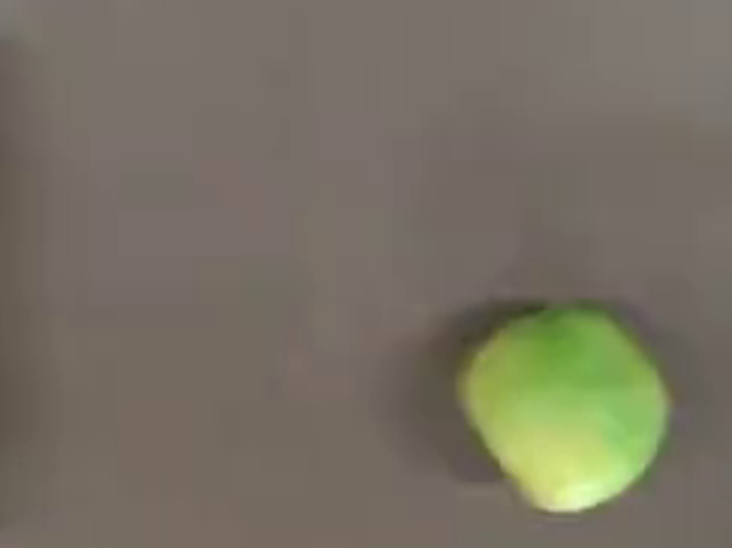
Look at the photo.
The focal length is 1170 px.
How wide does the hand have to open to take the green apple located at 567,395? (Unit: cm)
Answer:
7.3 centimetres
